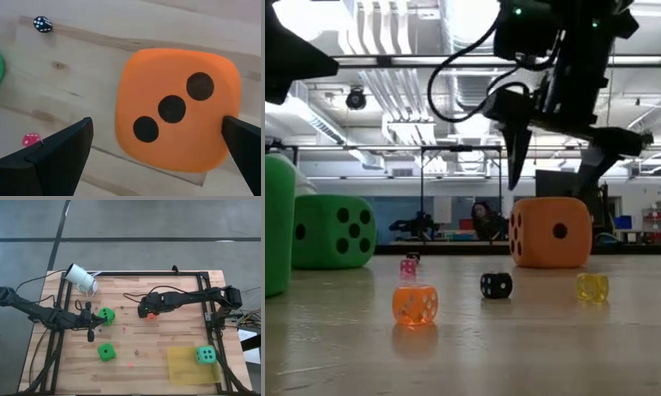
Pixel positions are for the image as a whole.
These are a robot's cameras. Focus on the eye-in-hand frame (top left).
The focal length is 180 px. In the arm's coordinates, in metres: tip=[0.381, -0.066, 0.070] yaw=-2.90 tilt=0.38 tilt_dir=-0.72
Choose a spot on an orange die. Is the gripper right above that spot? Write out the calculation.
Orange die: pixel (177, 115)
Going straight down, the gripper lands at: (164, 124)
Error right in the picture: about 0.008 m
Error up in the picture: about 0.006 m
Picture right, in the arm's axes = (cos(yaw), sin(yaw)) = (cos(-2.90), sin(-2.90)) = (-0.971, -0.239)
Picture up, in the arm's axes = (-sin(yaw), cos(yaw)) = (0.239, -0.971)
Move = error right * picture right + error up * picture up = 0.008 * (-0.971, -0.239) + 0.006 * (0.239, -0.971) = (-0.006, -0.008) m
Target = tip + move = (0.381, -0.066) + (-0.006, -0.008) = (0.375, -0.074) m
Distance to move = sqrt((-0.006)^2 + (-0.008)^2) = 0.010 m
Lined up (within 0.02 m)? 0.010 < 0.02, so yes
